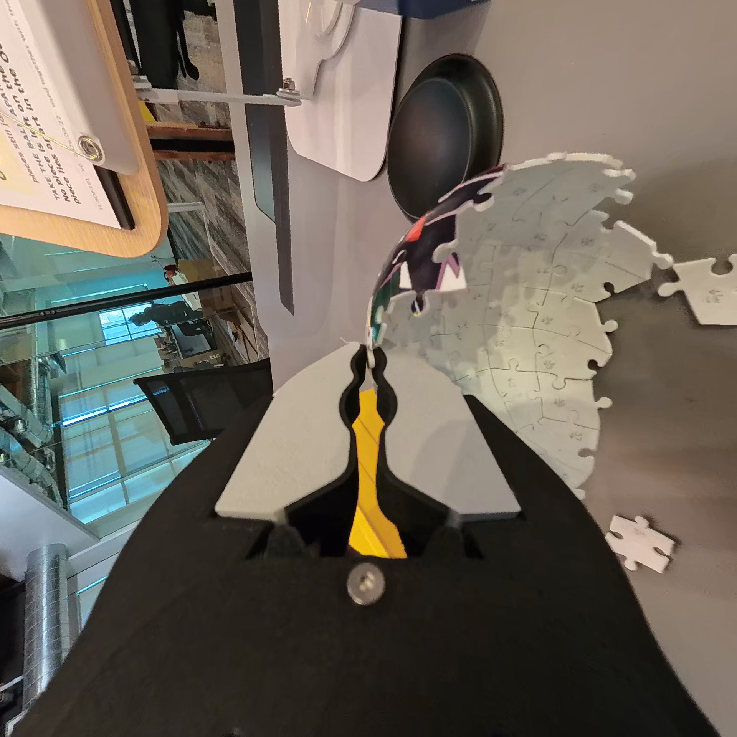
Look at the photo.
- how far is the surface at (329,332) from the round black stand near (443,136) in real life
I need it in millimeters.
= 269
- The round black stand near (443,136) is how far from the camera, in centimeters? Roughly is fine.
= 18
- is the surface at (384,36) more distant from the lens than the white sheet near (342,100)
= No.
